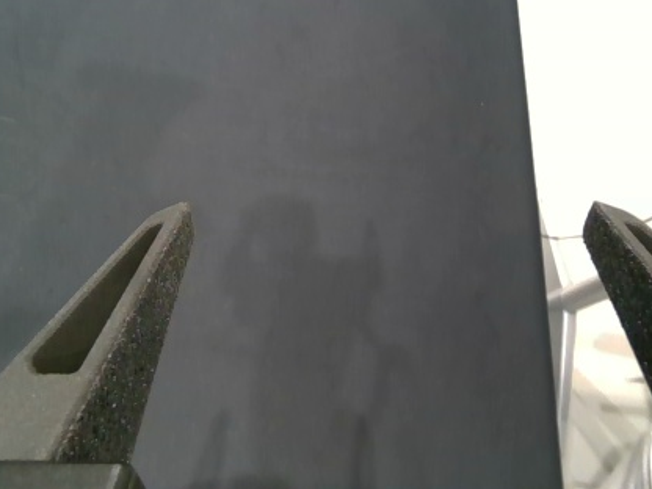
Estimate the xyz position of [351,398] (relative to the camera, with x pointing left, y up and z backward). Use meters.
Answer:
(-0.020, -0.120, -0.396)

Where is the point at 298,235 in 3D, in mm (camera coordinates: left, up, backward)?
(23, 7, -438)

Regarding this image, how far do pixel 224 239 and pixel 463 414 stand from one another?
0.789ft

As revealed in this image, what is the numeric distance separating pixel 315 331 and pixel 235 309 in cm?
6.6

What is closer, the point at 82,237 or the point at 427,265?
the point at 82,237

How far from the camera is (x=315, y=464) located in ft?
1.230

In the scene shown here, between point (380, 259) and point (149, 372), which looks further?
point (380, 259)

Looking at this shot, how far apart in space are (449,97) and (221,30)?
23.8cm

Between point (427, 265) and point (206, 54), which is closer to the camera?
point (427, 265)

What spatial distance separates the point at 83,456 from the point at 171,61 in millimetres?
470

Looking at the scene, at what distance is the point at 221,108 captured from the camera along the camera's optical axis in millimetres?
472

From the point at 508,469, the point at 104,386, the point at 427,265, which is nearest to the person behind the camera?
the point at 104,386

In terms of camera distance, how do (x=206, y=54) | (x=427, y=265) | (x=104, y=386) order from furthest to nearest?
1. (x=206, y=54)
2. (x=427, y=265)
3. (x=104, y=386)

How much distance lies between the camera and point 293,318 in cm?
41.1

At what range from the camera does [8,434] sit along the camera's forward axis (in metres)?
0.069

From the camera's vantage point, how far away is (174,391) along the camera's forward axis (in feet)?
1.239

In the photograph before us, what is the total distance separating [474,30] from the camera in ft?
1.840

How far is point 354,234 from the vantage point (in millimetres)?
447

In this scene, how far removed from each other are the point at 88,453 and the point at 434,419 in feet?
1.190

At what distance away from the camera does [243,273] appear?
41.8 centimetres

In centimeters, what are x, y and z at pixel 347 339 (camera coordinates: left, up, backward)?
(-1.7, -7.7, -41.2)

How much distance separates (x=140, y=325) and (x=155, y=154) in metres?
0.380

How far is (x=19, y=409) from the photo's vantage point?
0.072 m
